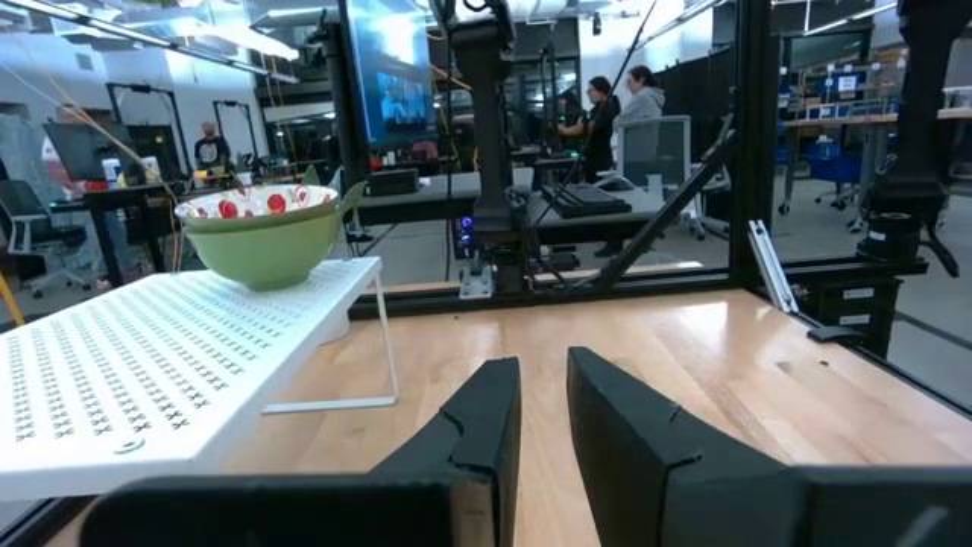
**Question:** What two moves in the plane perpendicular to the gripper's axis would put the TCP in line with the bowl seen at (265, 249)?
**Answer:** left 17.6 cm, down 4.8 cm

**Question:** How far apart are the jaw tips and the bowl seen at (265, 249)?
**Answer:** 30.8 cm

